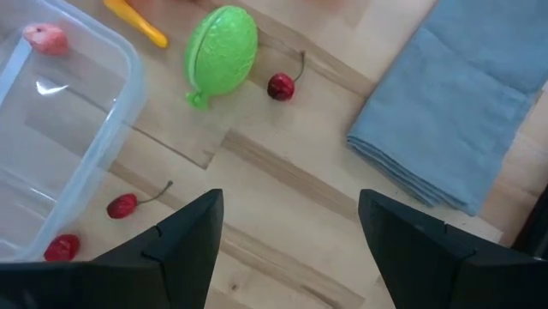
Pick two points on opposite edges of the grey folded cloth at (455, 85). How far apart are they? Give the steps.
Actual span ≈ 12.4 cm
Edge pixels: (397, 55), (522, 121)
Span in the image = √((522 - 397)² + (121 - 55)²) = 141 px
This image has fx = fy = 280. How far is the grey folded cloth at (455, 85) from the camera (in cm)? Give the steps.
Depth = focal length · actual span / span in the image = 280 · 12.4 / 141 = 24.6 cm
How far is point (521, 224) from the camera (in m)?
0.26
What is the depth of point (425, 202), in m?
0.24
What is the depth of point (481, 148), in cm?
24.3
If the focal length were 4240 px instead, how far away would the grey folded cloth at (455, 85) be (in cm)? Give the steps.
Depth = focal length · actual span / span in the image = 4240 · 12.4 / 141 = 372.9 cm
